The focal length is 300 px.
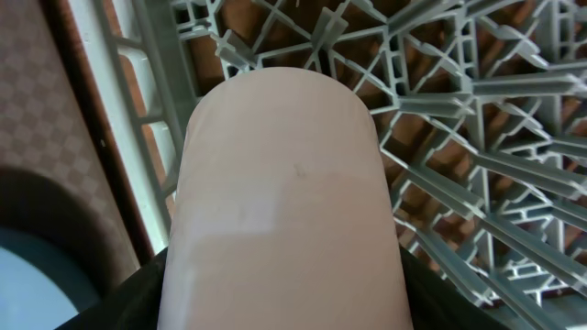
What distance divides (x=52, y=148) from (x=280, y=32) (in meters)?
0.205

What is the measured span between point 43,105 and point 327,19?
9.21 inches

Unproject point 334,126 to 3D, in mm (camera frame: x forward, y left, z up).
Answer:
(84, -12, 11)

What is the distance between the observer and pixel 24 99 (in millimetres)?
231

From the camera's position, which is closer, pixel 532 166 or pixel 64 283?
pixel 532 166

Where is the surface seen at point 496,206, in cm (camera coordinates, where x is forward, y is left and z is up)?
(23.0, -16.1, -3.4)

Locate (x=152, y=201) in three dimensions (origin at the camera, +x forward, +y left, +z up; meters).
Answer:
(0.145, 0.067, -0.018)

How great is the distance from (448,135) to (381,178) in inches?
5.79

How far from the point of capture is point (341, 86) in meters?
0.095

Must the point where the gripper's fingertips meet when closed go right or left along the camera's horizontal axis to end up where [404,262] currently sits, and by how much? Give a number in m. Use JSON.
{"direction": "right", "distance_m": 0.030}

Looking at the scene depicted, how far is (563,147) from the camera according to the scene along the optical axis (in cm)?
20.9

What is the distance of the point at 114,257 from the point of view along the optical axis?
260 millimetres

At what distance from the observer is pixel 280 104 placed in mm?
83

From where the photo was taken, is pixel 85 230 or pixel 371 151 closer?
pixel 371 151

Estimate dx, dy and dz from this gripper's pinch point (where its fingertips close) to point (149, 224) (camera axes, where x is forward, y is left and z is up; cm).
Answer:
(5.2, 6.9, 0.5)

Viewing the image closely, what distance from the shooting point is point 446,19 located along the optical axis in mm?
206

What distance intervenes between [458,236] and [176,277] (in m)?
0.251

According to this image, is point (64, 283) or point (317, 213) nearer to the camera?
point (317, 213)

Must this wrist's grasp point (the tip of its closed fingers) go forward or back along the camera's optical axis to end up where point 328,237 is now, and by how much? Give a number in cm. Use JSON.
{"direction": "back", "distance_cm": 2.6}

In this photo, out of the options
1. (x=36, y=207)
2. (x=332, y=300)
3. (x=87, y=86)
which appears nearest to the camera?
(x=332, y=300)

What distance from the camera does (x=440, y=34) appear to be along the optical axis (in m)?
0.213

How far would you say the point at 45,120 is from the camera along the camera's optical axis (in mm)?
235

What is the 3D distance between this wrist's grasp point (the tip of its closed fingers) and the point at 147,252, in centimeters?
21.1

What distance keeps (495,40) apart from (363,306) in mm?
231

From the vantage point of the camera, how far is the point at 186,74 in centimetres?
21.0

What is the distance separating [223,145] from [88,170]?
221 mm

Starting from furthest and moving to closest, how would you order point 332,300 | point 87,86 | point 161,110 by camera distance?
point 87,86
point 161,110
point 332,300
